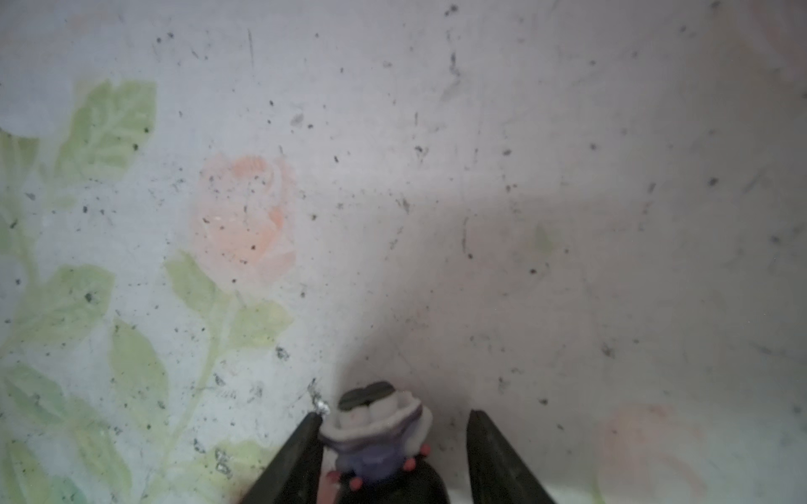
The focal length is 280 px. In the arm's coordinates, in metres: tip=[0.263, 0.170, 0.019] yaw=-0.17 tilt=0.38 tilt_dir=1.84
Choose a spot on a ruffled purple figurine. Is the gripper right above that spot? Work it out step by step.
Ruffled purple figurine: pixel (375, 431)
Going straight down, the gripper lands at: (392, 428)
Gap right in the picture ≈ -0.002 m
Gap up in the picture ≈ 0.008 m
Picture right, in the arm's axes = (cos(yaw), sin(yaw)) = (cos(-0.17), sin(-0.17)) = (0.986, -0.169)
Picture up, in the arm's axes = (-sin(yaw), cos(yaw)) = (0.169, 0.986)
Move = gap right × picture right + gap up × picture up = -0.002 × (0.986, -0.169) + 0.008 × (0.169, 0.986) = (-0.001, 0.008) m
Goal = tip + move = (0.263, 0.170) + (-0.001, 0.008) = (0.262, 0.178) m
Length of the move = √((-0.001)² + 0.008²) = 0.008 m
Lined up (within 0.02 m)? 0.008 < 0.02, so yes
